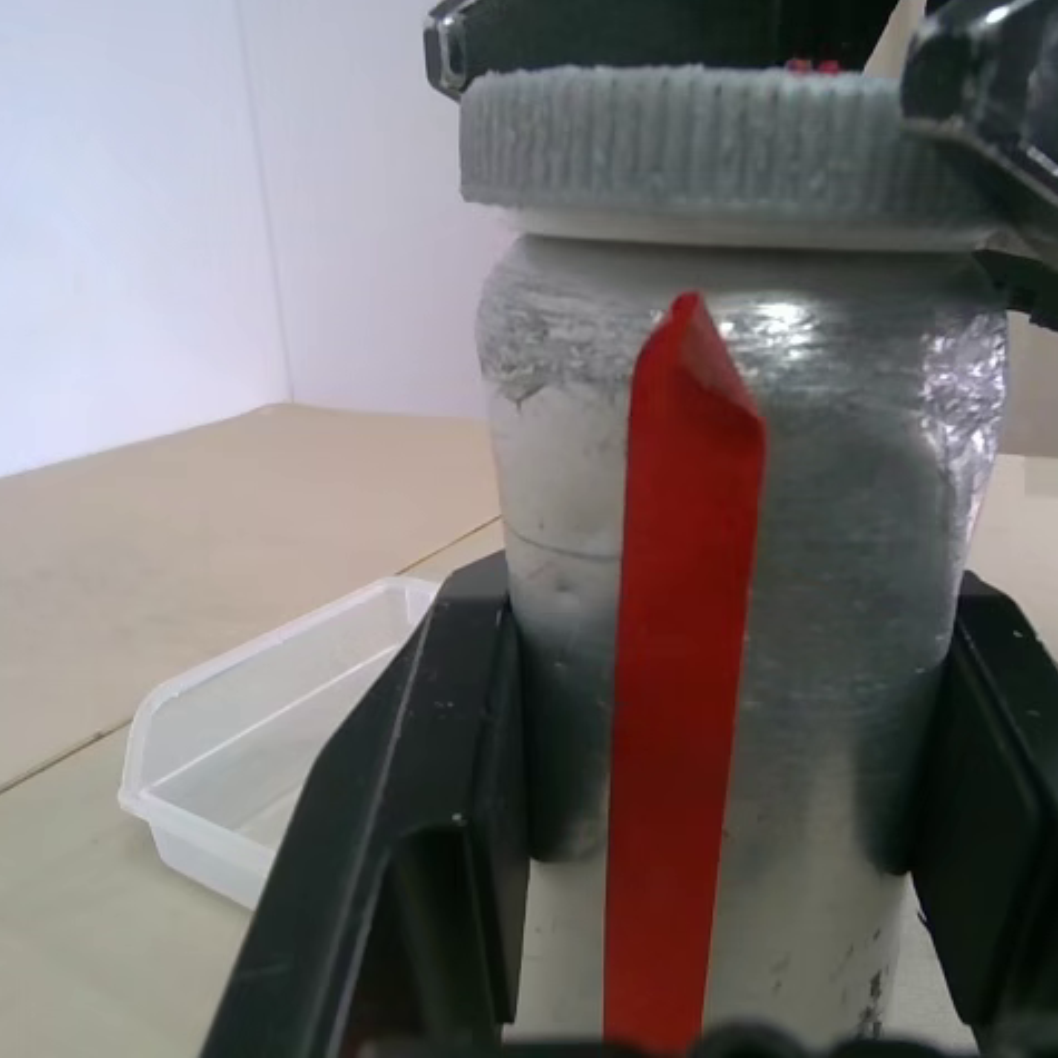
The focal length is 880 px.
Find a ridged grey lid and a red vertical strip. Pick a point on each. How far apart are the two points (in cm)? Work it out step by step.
Ridged grey lid: pixel (696, 145), depth ≈ 5.7 cm
Red vertical strip: pixel (696, 428), depth ≈ 5.9 cm
Offset across the image ≈ 1.8 cm
Depth offset = 5.9 - 5.7 = 0.2 cm
Distance = √(offset across the image² + depth offset²) = √(1.8² + 0.2²) = 1.8 cm
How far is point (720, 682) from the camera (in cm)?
6.4
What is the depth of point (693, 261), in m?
0.061
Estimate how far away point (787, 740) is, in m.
0.068
